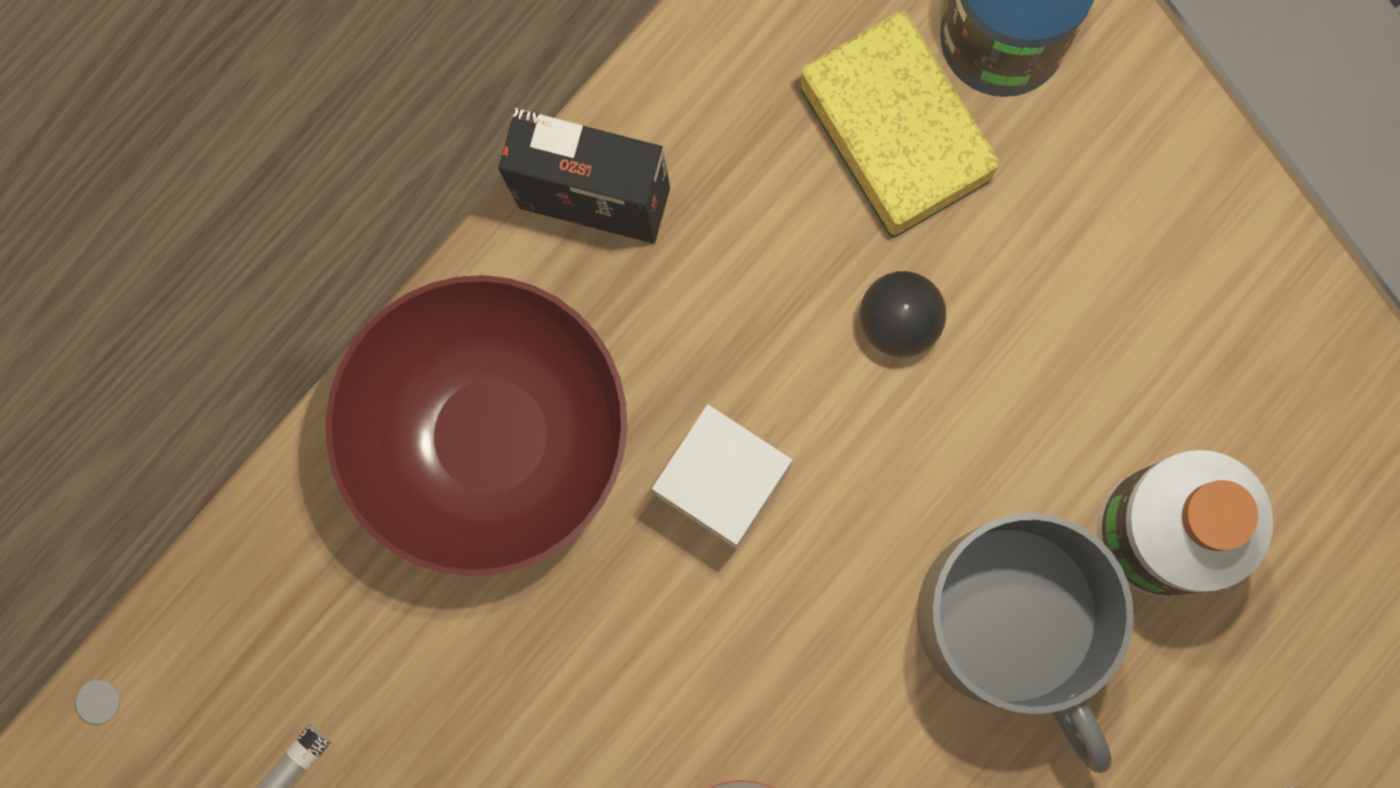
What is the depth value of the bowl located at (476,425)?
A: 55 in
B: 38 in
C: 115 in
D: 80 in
B: 38 in

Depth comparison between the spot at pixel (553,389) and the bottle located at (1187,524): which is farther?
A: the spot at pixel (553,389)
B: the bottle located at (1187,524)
A: the spot at pixel (553,389)

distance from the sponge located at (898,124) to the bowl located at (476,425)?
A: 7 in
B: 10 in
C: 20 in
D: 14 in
B: 10 in

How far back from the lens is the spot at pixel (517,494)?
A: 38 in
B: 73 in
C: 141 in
A: 38 in

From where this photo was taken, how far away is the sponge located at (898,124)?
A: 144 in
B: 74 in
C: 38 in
C: 38 in

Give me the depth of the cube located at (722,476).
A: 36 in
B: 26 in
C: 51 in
A: 36 in

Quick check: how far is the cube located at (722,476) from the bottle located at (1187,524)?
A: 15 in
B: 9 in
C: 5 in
B: 9 in

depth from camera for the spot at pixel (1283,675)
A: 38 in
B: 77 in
A: 38 in

